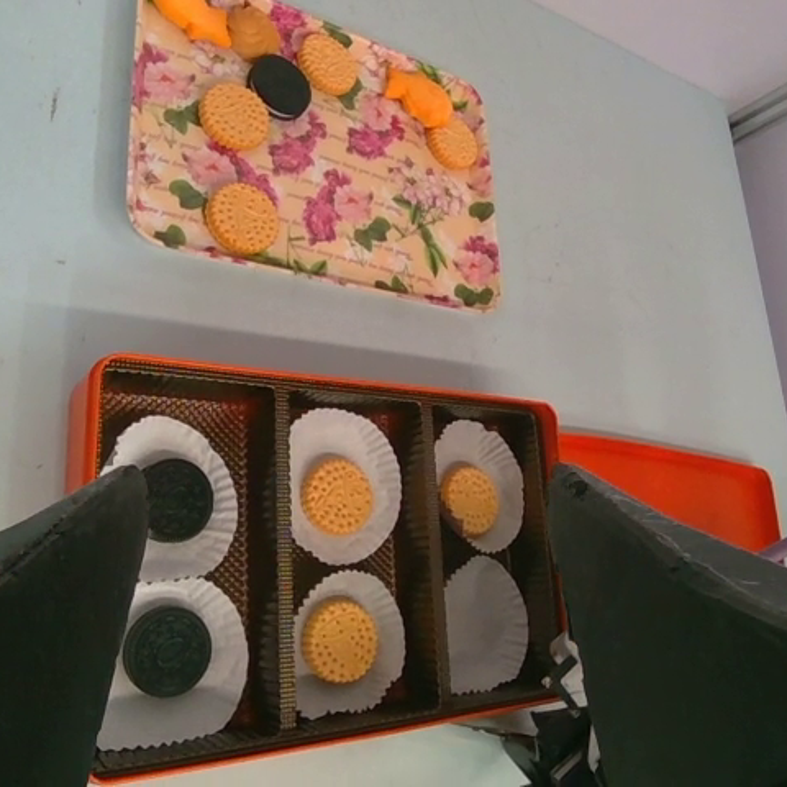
Sweeping across the picture rightward, which of the white paper cup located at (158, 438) or the black packed cookie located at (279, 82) gets touched first?

The white paper cup.

Assuming x increases rightward, does the white paper cup have a smaller x-coordinate than the image's centre pixel?

Yes.

Which side of the photo, top or bottom, should a crop start from so that the white paper cup disappears before the black packed cookie?

Bottom.

